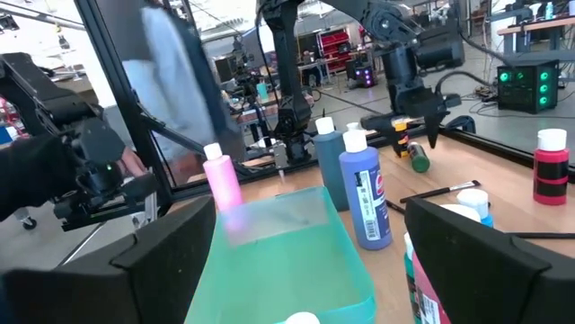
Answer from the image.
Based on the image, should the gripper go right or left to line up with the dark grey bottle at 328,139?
right
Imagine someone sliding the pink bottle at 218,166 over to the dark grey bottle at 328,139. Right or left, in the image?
right
